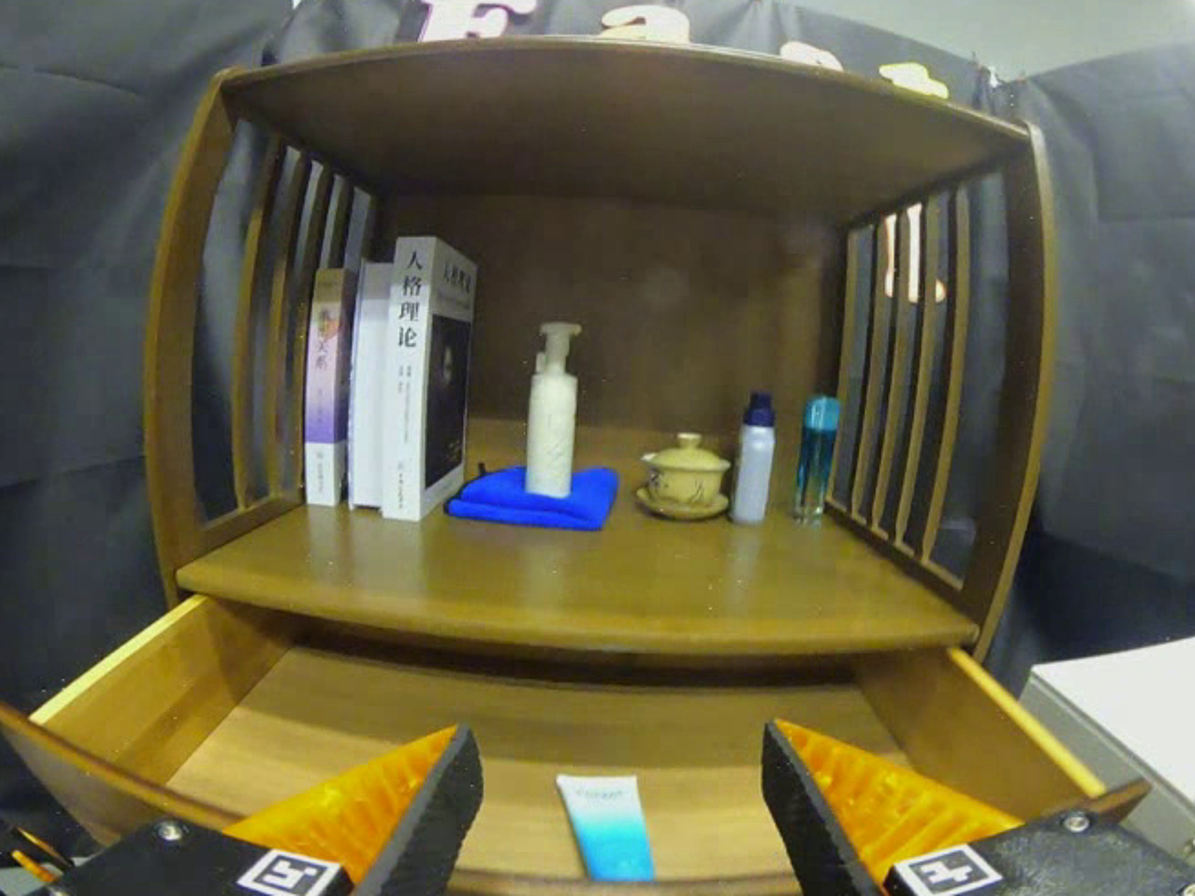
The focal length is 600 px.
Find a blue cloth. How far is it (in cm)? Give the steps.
Location: (493, 500)
Edges: (457, 496), (614, 499)
Size in pixels = sqrt((614 - 457)^2 + (499 - 496)^2) = 157 px
Actual size: about 14.1 cm
Depth = focal length * actual size / size in pixels = 600 * 14.1 / 157 = 53.9 cm
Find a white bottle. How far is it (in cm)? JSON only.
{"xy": [550, 387], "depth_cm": 52.9}
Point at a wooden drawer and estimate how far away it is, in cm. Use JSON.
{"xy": [241, 701], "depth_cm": 33.8}
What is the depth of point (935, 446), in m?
0.40
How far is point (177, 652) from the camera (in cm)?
27.2
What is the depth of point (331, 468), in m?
0.49
